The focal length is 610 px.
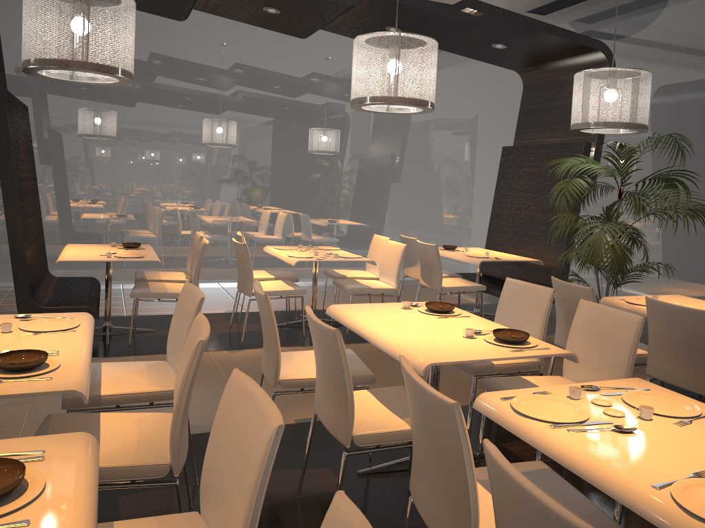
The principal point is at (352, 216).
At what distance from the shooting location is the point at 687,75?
671 cm

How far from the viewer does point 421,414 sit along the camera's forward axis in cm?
179

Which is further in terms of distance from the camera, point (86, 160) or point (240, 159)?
point (240, 159)

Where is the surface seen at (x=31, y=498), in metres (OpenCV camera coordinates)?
(-0.67, 0.59, 1.27)

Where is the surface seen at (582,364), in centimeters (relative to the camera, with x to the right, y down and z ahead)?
(117, 76, 310)

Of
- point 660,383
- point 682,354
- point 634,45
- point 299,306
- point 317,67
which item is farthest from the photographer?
point 317,67

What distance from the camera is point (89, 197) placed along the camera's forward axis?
23.9 feet

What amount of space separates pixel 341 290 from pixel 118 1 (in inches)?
203

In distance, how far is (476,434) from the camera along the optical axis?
3532mm

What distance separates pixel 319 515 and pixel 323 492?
0.19 metres

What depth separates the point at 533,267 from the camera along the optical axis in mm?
6659

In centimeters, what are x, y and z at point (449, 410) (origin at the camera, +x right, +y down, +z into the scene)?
(25, 51, 159)

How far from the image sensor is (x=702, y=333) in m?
3.13

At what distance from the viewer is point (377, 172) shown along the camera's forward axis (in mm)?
8659

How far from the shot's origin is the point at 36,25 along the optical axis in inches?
135

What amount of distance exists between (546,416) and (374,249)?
476cm

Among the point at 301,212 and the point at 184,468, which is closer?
the point at 184,468

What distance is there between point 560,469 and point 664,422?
140cm

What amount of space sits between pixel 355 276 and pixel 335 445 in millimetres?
3052

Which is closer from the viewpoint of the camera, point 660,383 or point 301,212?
point 660,383

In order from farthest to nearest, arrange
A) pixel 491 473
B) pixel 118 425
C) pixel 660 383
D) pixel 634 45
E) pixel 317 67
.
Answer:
pixel 317 67 → pixel 634 45 → pixel 660 383 → pixel 118 425 → pixel 491 473

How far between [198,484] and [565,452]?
181 cm

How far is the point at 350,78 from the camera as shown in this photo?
27.6ft
